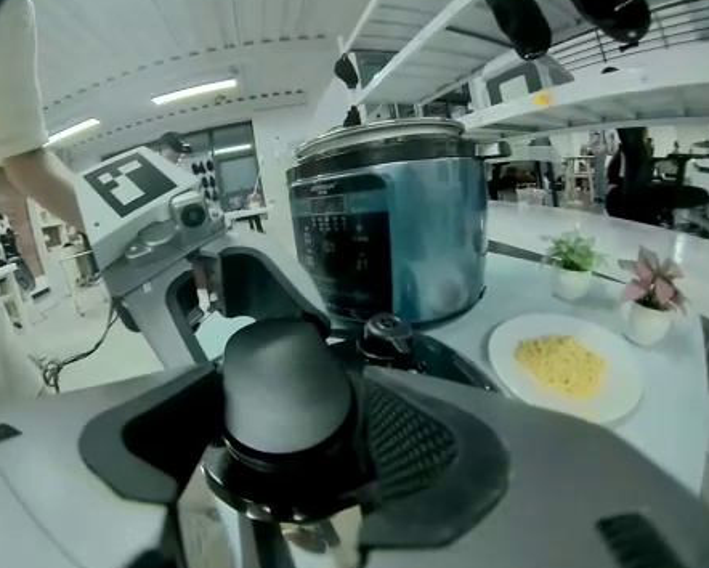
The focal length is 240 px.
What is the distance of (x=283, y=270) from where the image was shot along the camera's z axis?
0.534 feet

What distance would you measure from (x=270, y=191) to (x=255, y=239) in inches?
176.81

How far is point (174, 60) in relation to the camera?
170.9cm

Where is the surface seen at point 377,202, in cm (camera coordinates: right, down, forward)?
(2.1, -6.7, 20.0)

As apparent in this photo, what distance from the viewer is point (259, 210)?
1761mm

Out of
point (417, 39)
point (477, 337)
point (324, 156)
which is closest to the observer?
point (324, 156)

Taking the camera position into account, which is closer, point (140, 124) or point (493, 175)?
point (493, 175)

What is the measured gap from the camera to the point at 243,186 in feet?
13.621

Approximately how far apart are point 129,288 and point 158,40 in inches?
134.40

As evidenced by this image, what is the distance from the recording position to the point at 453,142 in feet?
0.659

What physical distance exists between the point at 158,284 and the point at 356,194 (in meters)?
0.169

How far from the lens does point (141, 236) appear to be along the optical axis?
12.1cm

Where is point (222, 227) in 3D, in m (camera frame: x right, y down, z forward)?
(-0.103, -0.044, 0.168)

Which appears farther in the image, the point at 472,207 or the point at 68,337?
the point at 68,337

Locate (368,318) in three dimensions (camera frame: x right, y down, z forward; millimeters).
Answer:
(14, 34, 246)

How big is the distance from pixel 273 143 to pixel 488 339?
4.756m

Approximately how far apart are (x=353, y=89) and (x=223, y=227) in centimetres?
189.3

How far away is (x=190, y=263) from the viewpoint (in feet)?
0.463

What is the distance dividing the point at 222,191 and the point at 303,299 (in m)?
4.978

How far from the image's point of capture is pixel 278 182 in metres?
4.036

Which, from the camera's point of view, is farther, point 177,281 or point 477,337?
point 477,337

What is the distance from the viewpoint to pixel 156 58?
4.983 feet

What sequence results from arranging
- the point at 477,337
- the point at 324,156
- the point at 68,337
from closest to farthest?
the point at 324,156, the point at 477,337, the point at 68,337
